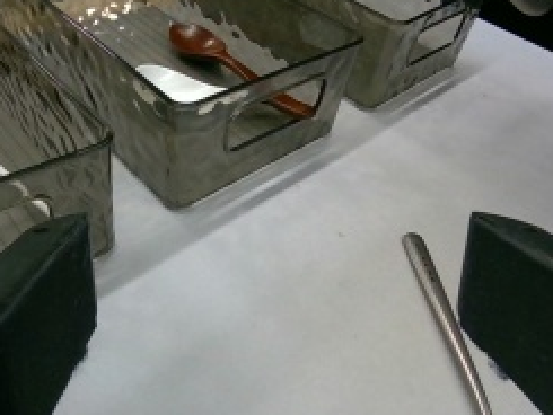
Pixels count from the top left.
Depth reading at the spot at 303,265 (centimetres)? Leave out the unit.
28.1

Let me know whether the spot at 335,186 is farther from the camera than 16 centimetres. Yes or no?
Yes.

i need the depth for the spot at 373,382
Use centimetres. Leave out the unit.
23.8

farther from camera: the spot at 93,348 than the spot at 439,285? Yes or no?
No.

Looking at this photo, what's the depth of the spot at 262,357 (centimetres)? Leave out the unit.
23.6

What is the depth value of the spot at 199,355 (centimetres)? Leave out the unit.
23.1

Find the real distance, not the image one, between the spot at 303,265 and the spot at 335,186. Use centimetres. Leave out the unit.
7.4

